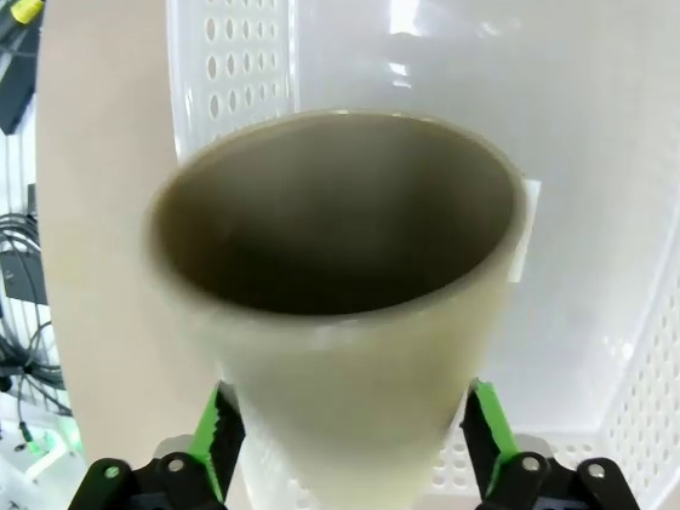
Depth estimate for the cup at (342,278), please.
143 millimeters

What's the spatial distance between the basket floor at (571,326) and the cup at (342,278)?
151 millimeters

what depth is the basket floor at (571,326) at
218 millimeters

Say how far the spot at (302,81) is from the spot at (295,76).
4 millimeters

